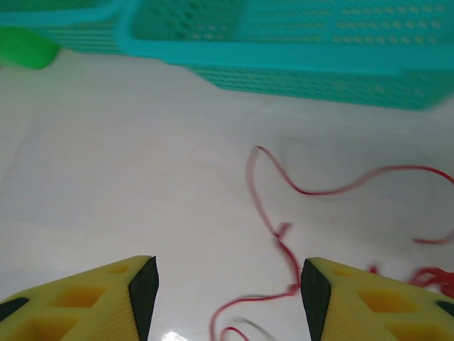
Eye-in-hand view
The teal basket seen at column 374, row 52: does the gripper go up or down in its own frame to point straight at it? Go up.
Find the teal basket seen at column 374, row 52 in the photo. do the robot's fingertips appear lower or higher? In the photo, the robot's fingertips appear lower than the teal basket seen at column 374, row 52.
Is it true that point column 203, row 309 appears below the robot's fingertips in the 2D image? Yes.
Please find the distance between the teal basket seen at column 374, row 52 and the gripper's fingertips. Something like 0.112 metres.
